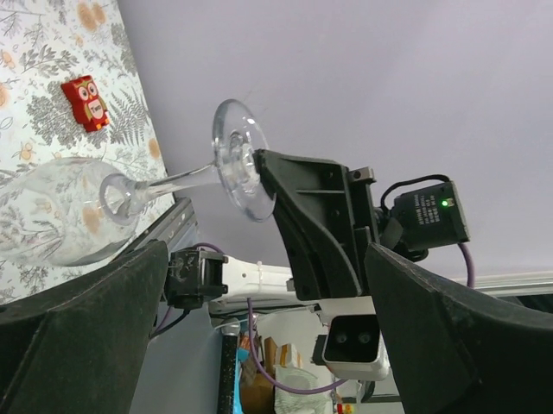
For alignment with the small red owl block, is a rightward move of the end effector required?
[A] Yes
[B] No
B
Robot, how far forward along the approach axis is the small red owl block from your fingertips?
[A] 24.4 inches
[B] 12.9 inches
B
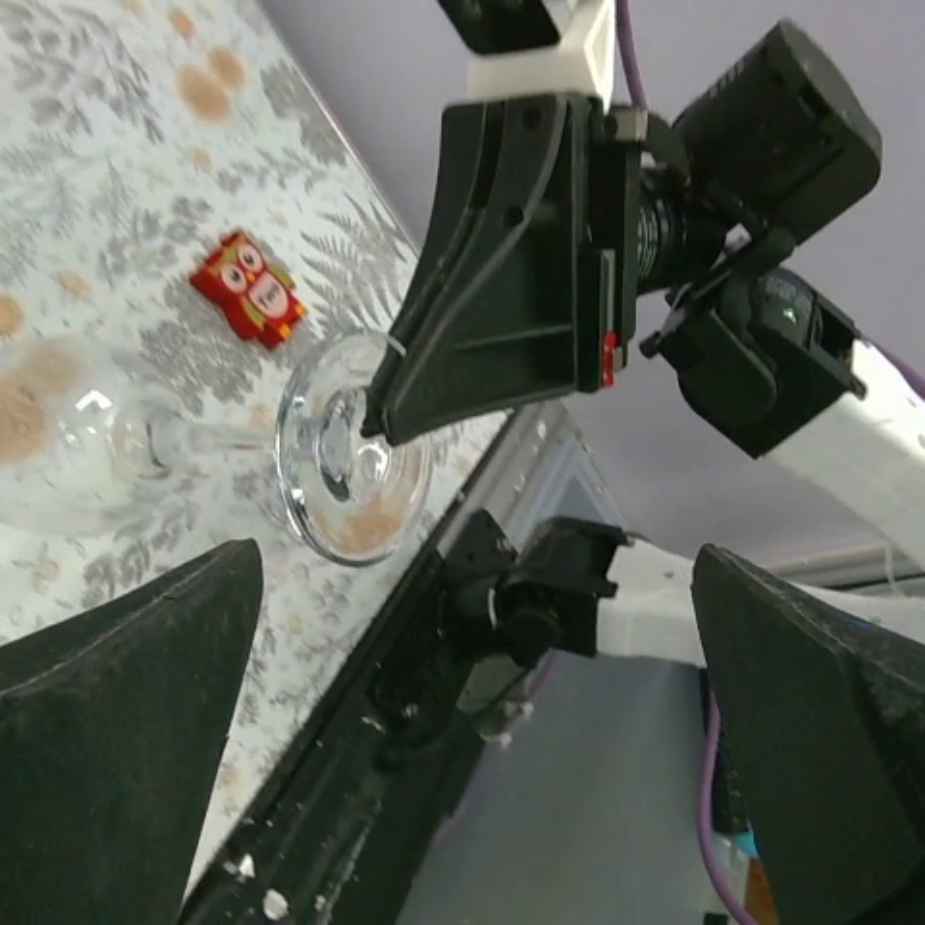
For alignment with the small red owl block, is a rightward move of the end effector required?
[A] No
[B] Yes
A
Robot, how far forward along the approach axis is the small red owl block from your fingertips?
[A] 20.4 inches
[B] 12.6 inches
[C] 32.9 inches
B
